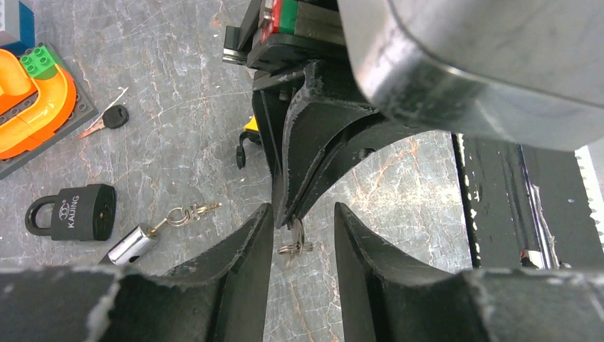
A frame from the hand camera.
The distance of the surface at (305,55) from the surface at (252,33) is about 0.052 meters.
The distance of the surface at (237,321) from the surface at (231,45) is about 0.125 meters.
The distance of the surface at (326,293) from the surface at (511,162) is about 0.230 meters.
